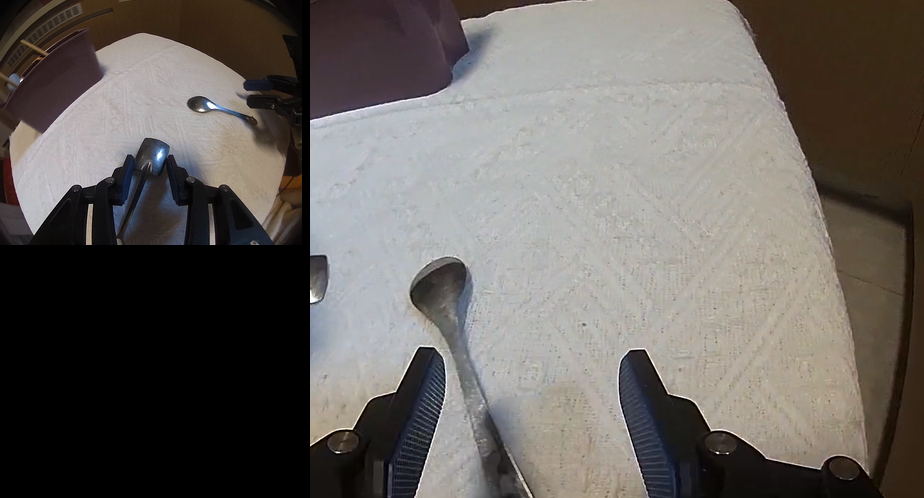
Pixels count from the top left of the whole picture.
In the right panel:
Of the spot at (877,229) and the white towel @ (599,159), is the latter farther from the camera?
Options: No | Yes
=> No
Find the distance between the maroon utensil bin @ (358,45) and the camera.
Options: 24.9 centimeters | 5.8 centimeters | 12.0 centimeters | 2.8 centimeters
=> 24.9 centimeters
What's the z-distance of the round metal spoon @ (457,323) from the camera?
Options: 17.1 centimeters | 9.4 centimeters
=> 17.1 centimeters
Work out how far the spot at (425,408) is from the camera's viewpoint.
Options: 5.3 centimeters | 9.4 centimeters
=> 9.4 centimeters
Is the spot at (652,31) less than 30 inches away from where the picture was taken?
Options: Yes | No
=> Yes
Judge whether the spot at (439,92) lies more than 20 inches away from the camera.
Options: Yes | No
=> No
